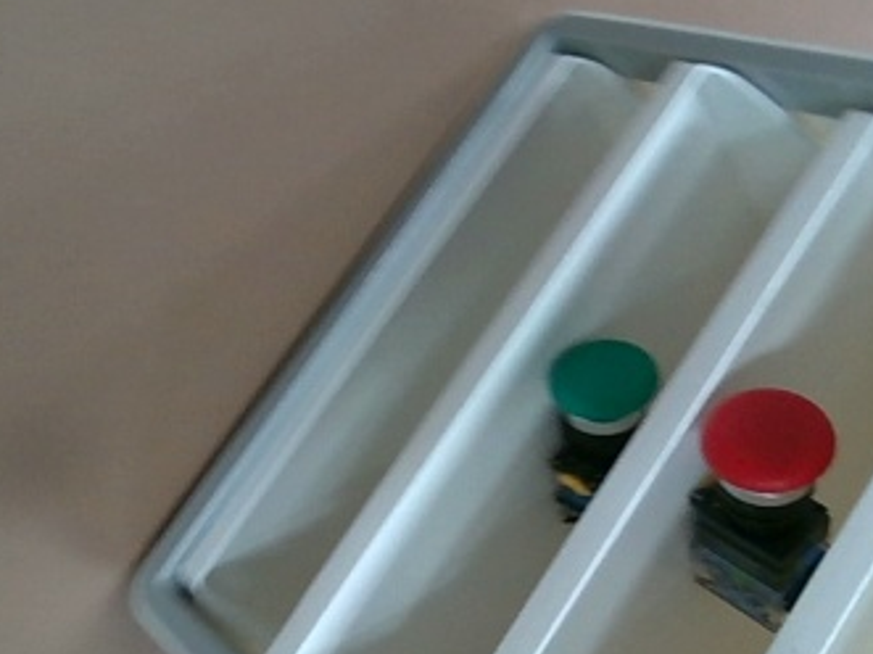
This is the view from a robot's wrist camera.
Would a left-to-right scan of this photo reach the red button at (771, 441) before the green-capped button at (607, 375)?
No.
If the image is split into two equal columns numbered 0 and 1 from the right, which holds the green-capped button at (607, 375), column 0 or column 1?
Column 0.
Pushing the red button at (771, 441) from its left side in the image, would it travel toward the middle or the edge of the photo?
The edge.
